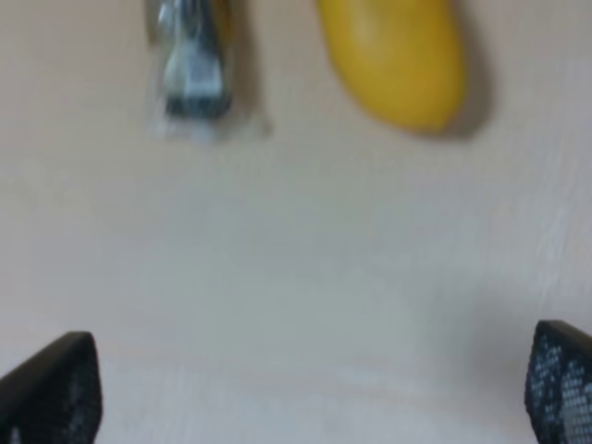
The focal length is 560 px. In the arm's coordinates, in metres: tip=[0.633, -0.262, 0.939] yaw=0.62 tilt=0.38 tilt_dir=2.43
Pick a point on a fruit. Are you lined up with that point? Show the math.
Fruit: pixel (395, 50)
Where the gripper would land: (322, 269)
Offset right in the image ≈ 0.032 m
Offset up in the image ≈ 0.103 m
Image right, in the arm's axes = (cos(yaw), sin(yaw)) = (cos(0.62), sin(0.62)) = (0.814, 0.581)
Image up, in the arm's axes = (-sin(yaw), cos(yaw)) = (-0.581, 0.814)
Move = offset right · image right + offset up · image up = 0.032 · (0.814, 0.581) + 0.103 · (-0.581, 0.814) = (-0.034, 0.102) m
New position = tip + move = (0.633, -0.262) + (-0.034, 0.102) = (0.599, -0.160) m
Distance to move = √((-0.034)² + 0.102²) = 0.108 m
Lined up (within 0.02 m)? 0.108 ≥ 0.02, so no
